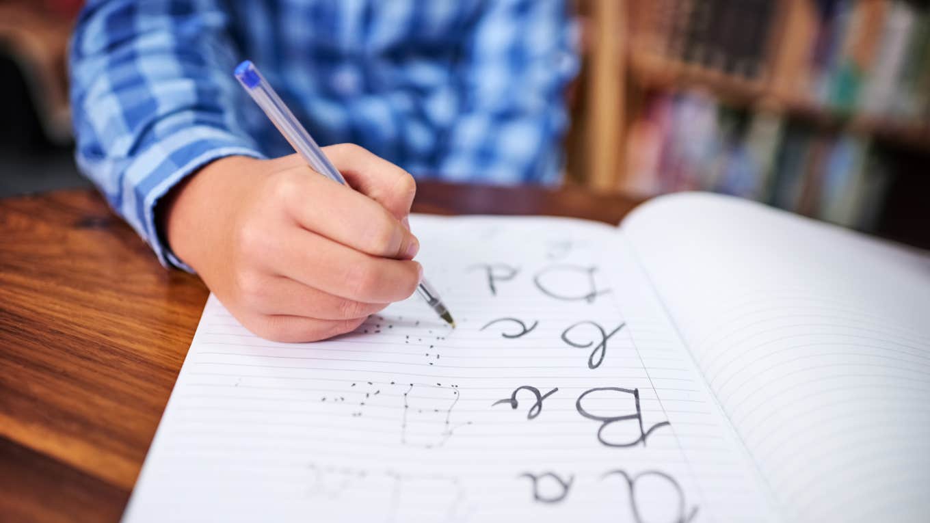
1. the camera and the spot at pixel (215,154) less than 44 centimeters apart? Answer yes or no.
yes
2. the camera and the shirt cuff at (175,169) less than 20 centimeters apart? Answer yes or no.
no
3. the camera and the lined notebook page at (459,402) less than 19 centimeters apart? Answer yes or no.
no
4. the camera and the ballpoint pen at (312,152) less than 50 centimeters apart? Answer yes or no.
yes
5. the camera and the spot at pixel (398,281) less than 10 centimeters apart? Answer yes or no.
no
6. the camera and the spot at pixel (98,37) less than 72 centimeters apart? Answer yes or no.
yes
